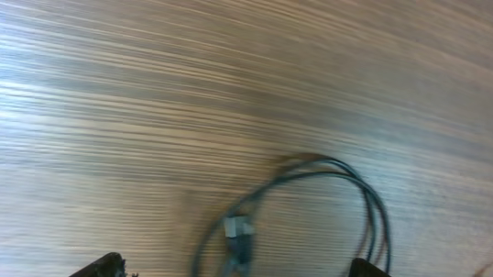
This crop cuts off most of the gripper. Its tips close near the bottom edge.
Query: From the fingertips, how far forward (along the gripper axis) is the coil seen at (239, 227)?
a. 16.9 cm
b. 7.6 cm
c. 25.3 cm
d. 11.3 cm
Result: b. 7.6 cm
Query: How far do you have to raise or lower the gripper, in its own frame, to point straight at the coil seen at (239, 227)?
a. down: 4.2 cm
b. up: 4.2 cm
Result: a. down: 4.2 cm
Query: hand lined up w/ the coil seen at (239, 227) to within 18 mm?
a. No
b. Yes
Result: a. No
